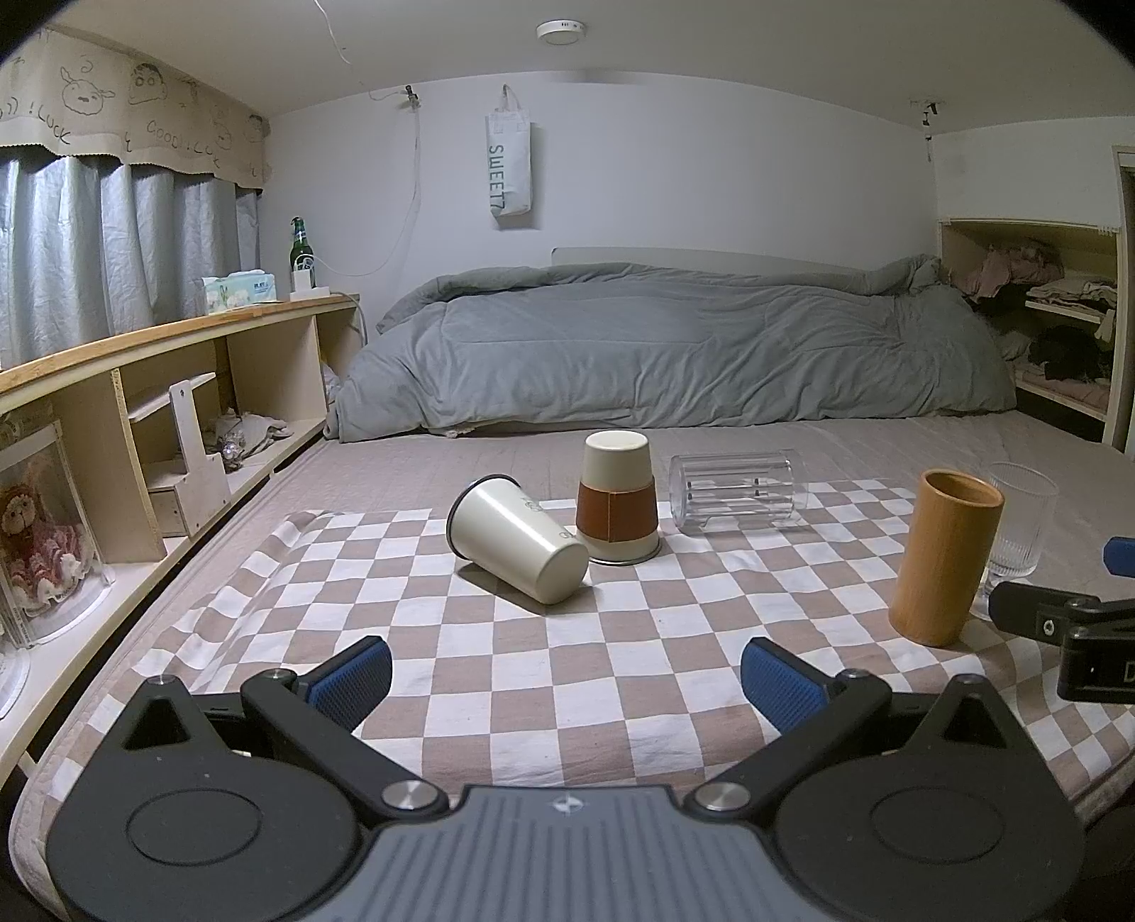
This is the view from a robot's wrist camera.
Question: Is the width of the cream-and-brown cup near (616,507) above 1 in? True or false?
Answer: True.

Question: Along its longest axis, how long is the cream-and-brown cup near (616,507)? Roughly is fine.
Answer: 5 in.

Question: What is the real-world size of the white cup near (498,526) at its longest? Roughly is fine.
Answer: 5 in.

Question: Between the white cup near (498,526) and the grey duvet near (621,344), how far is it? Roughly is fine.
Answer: 33 in.

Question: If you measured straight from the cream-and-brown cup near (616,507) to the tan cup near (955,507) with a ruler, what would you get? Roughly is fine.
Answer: 11 in.

